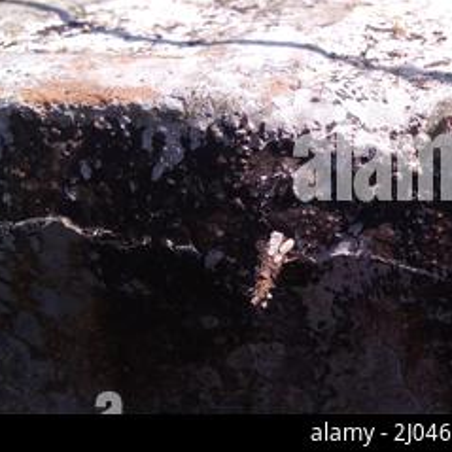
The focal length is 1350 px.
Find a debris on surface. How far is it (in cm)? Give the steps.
Pixel: (269, 267)
Edge pixels: (256, 305), (280, 233)
Apparent size = sqrt((280 - 256)^2 + (305 - 233)^2) = 76 px
Real size ≈ 1.9 cm
Distance = focal length * real size / apparent size = 1350 * 1.9 / 76 = 33.8 cm
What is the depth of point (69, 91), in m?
0.341
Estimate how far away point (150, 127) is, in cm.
33.8
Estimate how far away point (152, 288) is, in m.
0.348
